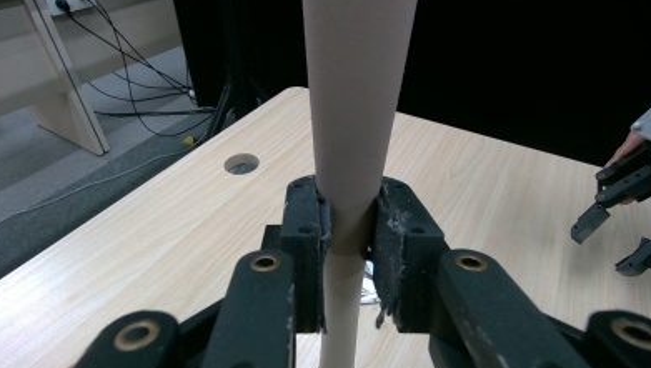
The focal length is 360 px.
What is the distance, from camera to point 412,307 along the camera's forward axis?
81 millimetres

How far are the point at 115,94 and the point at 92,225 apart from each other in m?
1.88

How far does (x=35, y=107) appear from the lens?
164.5cm

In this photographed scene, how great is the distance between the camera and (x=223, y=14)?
4.273ft

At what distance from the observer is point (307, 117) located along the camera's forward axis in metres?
0.61

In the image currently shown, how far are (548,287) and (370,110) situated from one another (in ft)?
1.25

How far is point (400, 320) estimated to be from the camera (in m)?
0.08

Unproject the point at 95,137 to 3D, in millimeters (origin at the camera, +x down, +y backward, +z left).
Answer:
(-201, -1521, 990)

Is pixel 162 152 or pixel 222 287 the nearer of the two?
pixel 222 287

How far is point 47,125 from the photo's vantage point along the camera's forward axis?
169.6 centimetres

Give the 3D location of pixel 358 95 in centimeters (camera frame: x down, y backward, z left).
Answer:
(-1.7, -7.1, -0.6)

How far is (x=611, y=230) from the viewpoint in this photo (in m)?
0.43

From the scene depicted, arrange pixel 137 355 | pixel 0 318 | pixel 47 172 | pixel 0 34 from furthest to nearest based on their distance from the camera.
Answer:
1. pixel 47 172
2. pixel 0 34
3. pixel 0 318
4. pixel 137 355

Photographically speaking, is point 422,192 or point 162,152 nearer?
point 422,192

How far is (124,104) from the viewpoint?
1.90 m

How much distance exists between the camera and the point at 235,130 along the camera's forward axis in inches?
22.64

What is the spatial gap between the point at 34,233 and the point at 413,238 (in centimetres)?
155.1

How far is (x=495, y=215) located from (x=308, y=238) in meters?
0.42

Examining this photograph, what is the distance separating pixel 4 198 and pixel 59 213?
263 millimetres

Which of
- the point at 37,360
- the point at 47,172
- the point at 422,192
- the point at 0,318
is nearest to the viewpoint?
the point at 37,360

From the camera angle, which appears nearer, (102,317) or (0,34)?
(102,317)

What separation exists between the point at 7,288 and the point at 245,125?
1.186 feet

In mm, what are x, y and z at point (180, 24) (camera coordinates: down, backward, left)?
(-624, -1383, 565)
